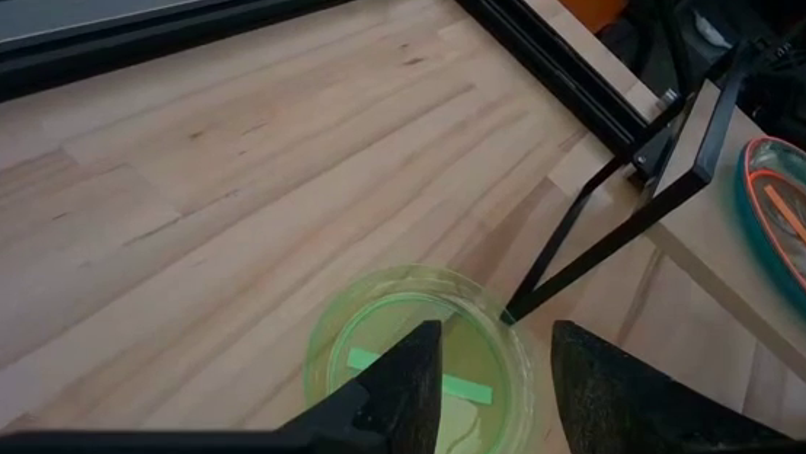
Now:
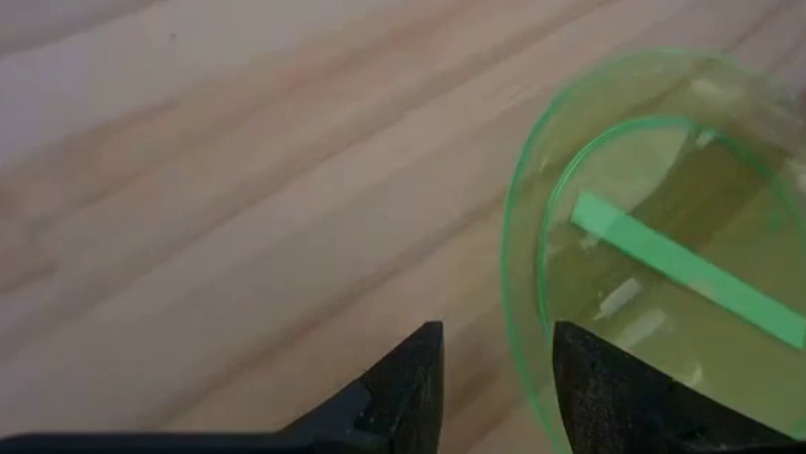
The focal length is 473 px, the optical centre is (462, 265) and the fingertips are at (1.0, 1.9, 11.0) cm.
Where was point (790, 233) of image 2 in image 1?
[477, 344]
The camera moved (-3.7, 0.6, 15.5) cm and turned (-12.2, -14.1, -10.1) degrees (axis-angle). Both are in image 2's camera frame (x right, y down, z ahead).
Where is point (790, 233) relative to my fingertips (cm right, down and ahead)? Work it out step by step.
Same point in image 1: (477, 344)
Lens distortion: small
Corrected for the turn = (477, 344) rotated by (12.2, 14.1, 10.1) degrees = (590, 255)
Disparity in x = 590 - 790 = -200 px
Pixels from centre = 590 - 462 = 128 px
Depth = (focal length * move right - pixels from centre * move ahead) / disparity = (473 * (-3.7) - 128 * 15.5) / (-200) = (-1750.1 - 1984) / (-200) = -3734.1 / (-200) = 18.7 cm
Right of the camera: about 13.2 cm
Down from the camera: about -1.3 cm
From the fingertips = (right, down, depth) - fingertips = (13.2, -1.3, 18.7) - (1.0, 1.9, 11.0) = (12.2, -3.2, 7.7) cm
If I closed now, would that point be between the fingertips? no
